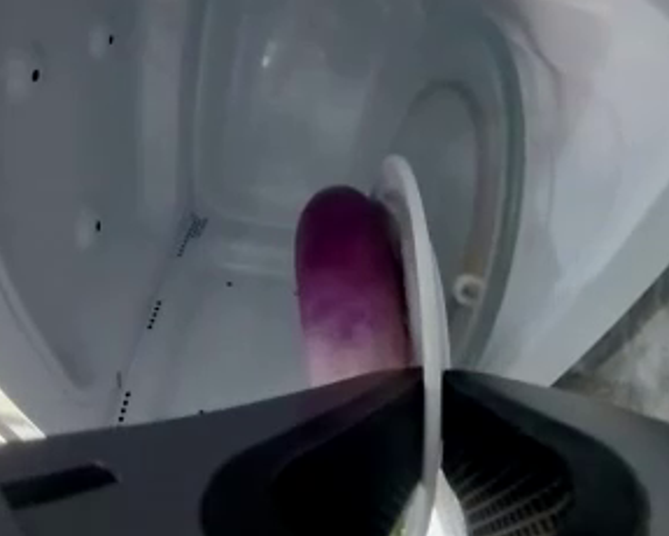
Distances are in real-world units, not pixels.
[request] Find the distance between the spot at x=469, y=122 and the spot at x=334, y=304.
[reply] 10.5 cm
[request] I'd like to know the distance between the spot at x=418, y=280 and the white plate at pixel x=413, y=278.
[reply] 0.3 cm
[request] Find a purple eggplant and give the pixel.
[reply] x=339, y=278
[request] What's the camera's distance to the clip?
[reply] No clip in view, so I can't say.
